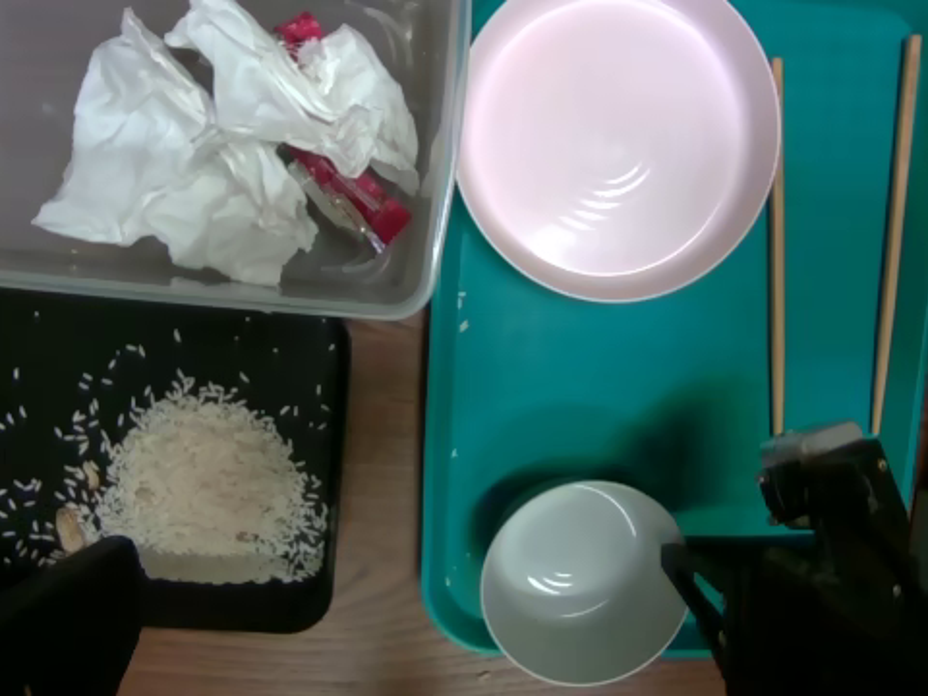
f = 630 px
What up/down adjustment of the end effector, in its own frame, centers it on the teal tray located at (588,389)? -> 11.9 cm down
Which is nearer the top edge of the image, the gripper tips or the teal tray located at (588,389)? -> The teal tray located at (588,389)
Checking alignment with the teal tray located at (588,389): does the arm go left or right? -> Right
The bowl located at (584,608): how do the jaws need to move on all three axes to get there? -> 8.6 cm right, 24.4 cm down, 20.9 cm forward
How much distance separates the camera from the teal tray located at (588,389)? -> ~38.4 cm
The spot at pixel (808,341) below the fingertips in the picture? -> No
